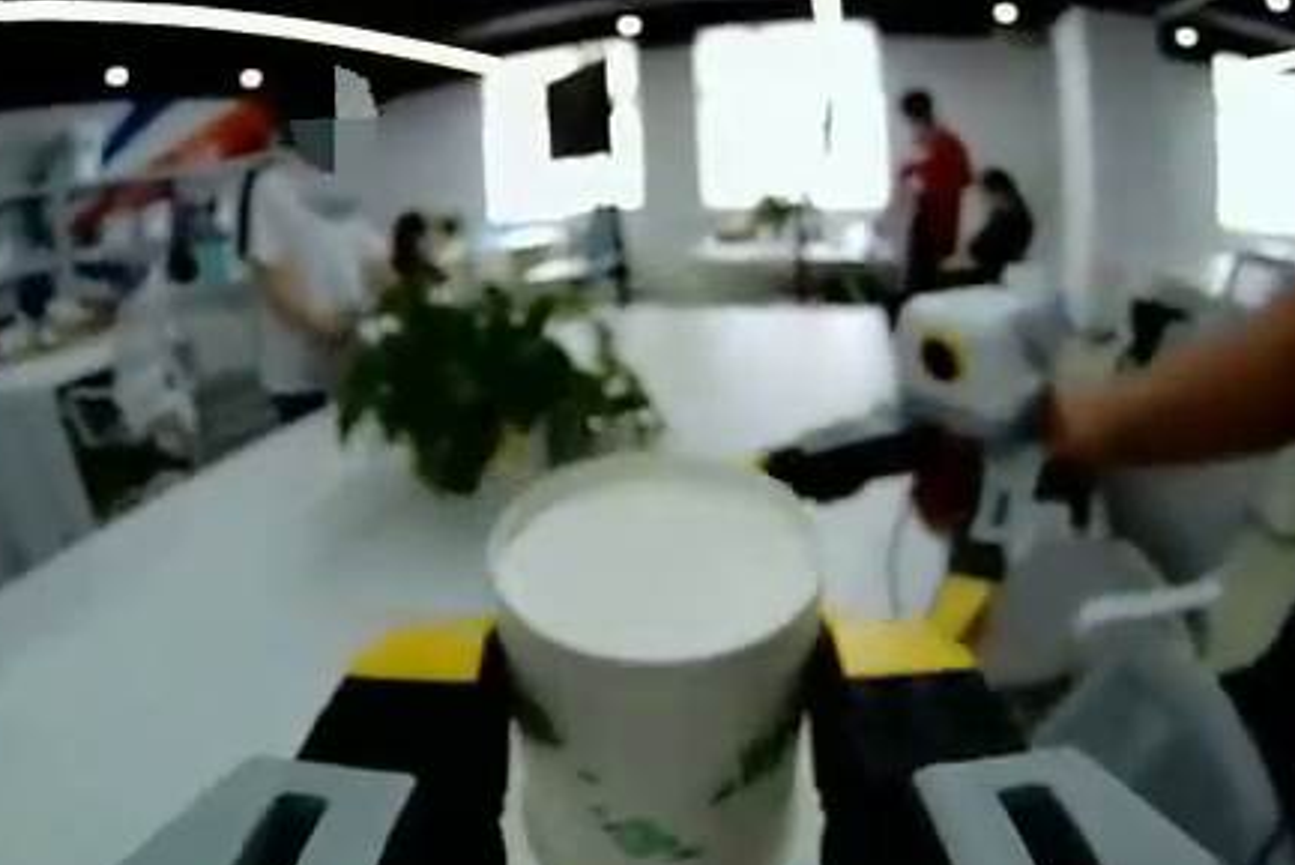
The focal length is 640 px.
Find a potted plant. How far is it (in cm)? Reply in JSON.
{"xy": [468, 378], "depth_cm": 68.8}
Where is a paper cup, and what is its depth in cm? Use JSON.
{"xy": [653, 573], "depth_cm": 8.9}
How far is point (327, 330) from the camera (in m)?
1.317
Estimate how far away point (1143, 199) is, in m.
3.533
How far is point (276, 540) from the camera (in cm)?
73.9
